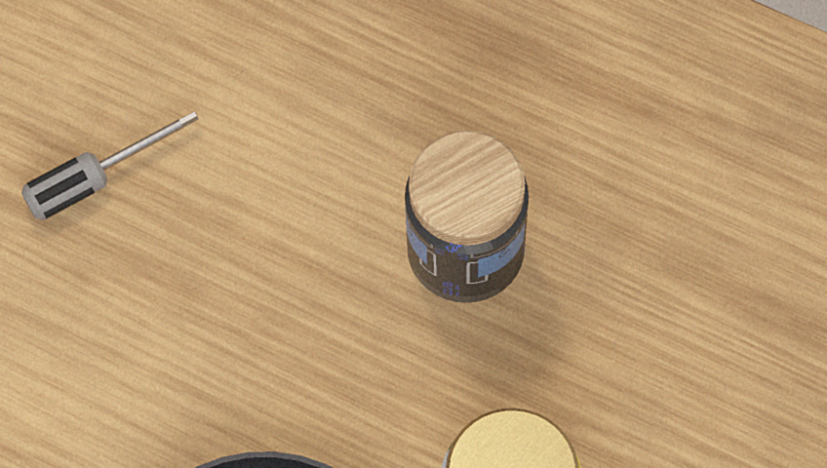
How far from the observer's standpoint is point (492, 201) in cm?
121.7

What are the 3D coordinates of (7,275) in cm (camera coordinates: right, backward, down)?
(-22.3, -131.4, 2.3)

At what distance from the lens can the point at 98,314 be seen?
51.36 inches

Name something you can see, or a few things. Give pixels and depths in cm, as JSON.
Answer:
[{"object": "jar", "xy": [466, 216], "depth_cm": 121.4}]

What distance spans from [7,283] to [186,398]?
4.75 inches

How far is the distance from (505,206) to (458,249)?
0.034 m

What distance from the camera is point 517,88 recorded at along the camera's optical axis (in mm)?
1349

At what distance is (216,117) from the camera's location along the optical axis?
1.346 metres

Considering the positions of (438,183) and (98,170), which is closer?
(438,183)

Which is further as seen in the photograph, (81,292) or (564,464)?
(81,292)

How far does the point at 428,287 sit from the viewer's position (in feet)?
4.250

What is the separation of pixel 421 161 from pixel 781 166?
22.6 centimetres

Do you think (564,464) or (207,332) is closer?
(564,464)

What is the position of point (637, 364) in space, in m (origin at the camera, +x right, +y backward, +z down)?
(0.121, -1.290, 0.070)

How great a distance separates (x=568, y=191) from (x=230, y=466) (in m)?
0.247

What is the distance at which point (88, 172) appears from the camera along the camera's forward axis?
4.301 ft

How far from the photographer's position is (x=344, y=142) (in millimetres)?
1339

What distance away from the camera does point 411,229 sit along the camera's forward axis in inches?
49.05
